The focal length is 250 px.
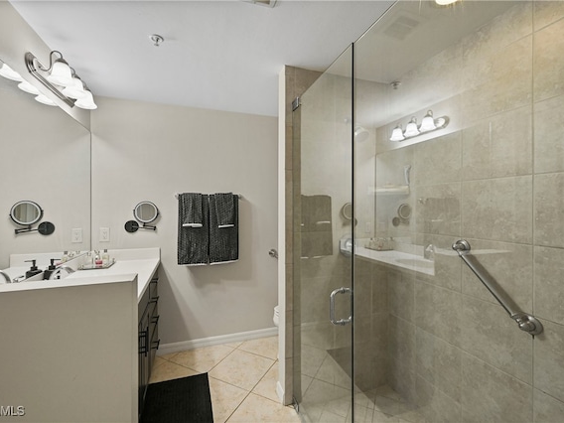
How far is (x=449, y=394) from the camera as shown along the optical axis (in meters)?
1.07

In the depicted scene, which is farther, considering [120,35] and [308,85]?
[308,85]

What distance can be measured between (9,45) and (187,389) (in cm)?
240

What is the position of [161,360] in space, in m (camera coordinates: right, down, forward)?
(-1.11, 1.37, 2.29)

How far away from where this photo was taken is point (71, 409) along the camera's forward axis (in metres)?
1.00

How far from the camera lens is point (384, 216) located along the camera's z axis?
1195 millimetres

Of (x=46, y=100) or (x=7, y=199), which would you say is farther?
(x=46, y=100)

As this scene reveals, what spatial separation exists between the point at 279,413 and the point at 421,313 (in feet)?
4.15

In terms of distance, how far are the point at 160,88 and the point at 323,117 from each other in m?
1.52

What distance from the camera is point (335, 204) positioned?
1.45 meters

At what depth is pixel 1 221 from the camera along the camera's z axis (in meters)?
1.20

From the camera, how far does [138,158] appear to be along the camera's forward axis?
238cm

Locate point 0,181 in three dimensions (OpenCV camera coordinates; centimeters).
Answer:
(-135, -15, 117)

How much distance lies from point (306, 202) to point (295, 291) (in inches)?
25.4

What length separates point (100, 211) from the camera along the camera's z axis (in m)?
2.27

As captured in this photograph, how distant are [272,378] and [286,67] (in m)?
2.43

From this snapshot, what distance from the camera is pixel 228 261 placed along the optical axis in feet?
8.40

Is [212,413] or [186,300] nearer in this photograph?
[212,413]

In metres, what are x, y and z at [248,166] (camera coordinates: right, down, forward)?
(-0.36, -0.49, 2.71)

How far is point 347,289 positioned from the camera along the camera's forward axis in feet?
4.37

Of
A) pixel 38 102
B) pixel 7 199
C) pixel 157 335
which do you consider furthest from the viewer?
pixel 157 335

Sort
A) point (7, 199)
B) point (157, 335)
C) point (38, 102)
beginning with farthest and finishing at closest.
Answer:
point (157, 335) → point (38, 102) → point (7, 199)

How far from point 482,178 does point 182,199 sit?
2.26 m
